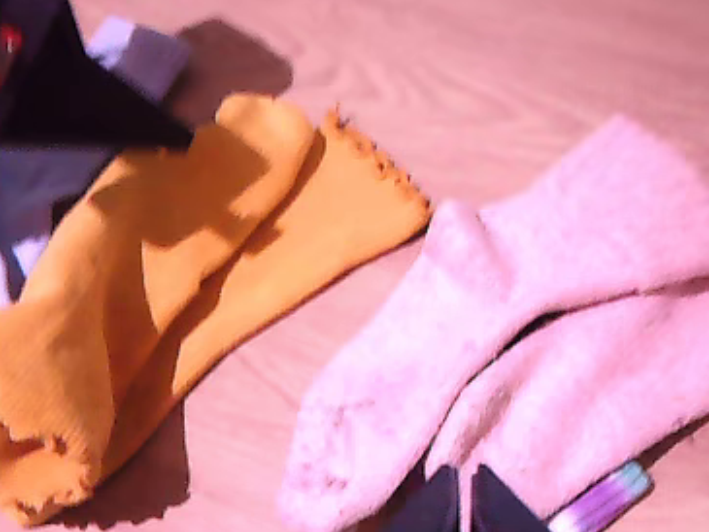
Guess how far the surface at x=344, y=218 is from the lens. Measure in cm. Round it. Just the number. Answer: 41
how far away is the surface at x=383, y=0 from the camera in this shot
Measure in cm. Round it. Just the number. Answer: 50
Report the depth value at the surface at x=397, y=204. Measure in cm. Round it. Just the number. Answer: 41
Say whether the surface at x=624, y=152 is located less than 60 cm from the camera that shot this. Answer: yes
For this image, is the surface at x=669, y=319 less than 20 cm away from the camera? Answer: no
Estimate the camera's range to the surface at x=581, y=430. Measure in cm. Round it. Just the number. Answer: 30
